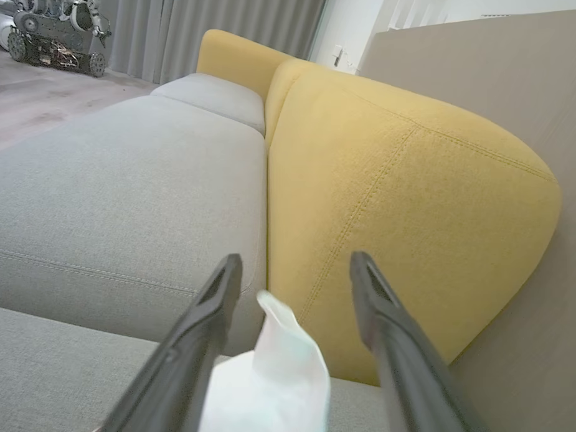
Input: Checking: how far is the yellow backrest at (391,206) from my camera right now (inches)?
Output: 13.6 inches
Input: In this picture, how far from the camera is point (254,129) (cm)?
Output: 138.8 centimetres
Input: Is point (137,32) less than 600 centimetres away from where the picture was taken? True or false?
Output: true
